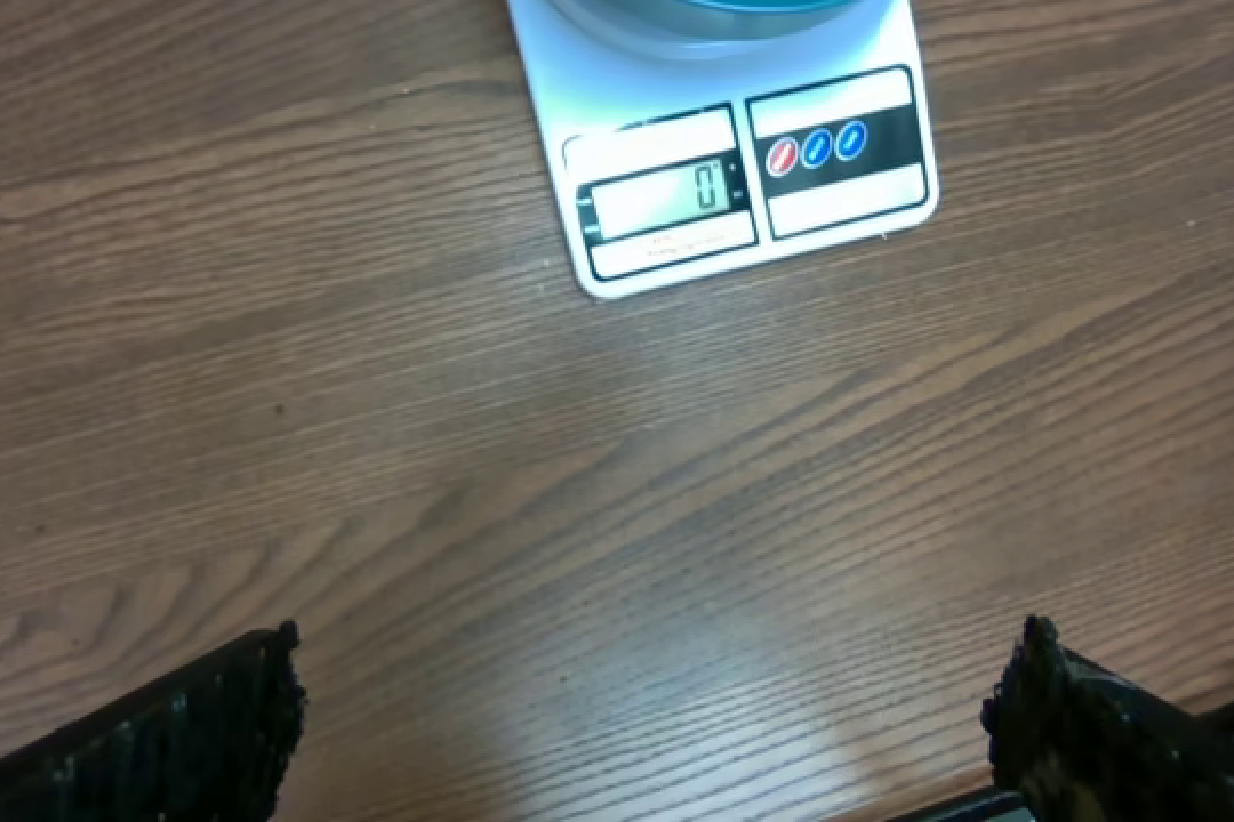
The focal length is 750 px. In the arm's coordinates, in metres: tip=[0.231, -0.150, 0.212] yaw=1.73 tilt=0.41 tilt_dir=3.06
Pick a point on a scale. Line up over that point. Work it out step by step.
Scale: pixel (734, 113)
Going straight down, the gripper lands at: (605, 461)
Offset right in the image ≈ 0.049 m
Offset up in the image ≈ 0.139 m
Image right, in the arm's axes = (cos(yaw), sin(yaw)) = (cos(1.73), sin(1.73)) = (-0.159, 0.987)
Image up, in the arm's axes = (-sin(yaw), cos(yaw)) = (-0.987, -0.159)
Move = offset right × image right + offset up × image up = 0.049 × (-0.159, 0.987) + 0.139 × (-0.987, -0.159) = (-0.145, 0.026) m
Target = tip + move = (0.231, -0.150) + (-0.145, 0.026) = (0.086, -0.124) m
Distance to move = √((-0.145)² + 0.026²) = 0.147 m
Lined up to begin with (within 0.02 m)? 0.147 ≥ 0.02, so no
